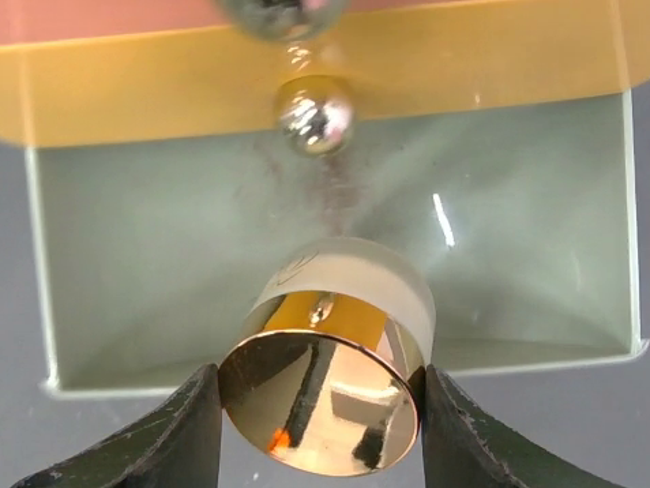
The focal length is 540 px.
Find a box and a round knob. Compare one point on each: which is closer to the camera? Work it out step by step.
Box: pixel (164, 237), depth ≈ 28.1 cm
Round knob: pixel (278, 8), depth ≈ 7.2 cm
Comparison: 7.2 < 28.1
Answer: round knob
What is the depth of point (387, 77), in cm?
14.6
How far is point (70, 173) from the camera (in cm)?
20.1
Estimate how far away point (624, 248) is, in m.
0.193
